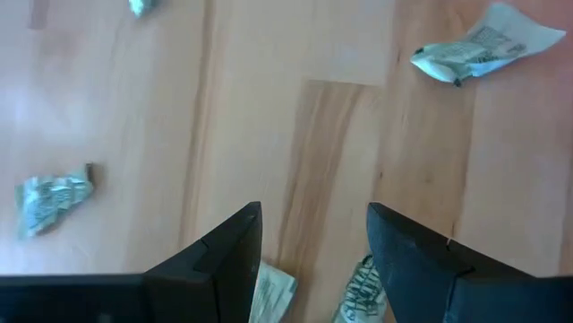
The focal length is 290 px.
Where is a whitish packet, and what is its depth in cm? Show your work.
Pixel: (506, 37)
Endpoints: (420, 68), (533, 21)
Size in pixels = √((533 - 420)² + (68 - 21)²) = 122 px
Physical size ≈ 5.4 cm
Depth = focal length · physical size / size in pixels = 290 · 5.4 / 122 = 12.8 cm
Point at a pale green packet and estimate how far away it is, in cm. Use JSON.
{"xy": [48, 194], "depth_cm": 16.4}
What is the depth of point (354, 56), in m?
0.149
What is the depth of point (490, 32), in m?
0.136
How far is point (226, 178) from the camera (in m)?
0.156
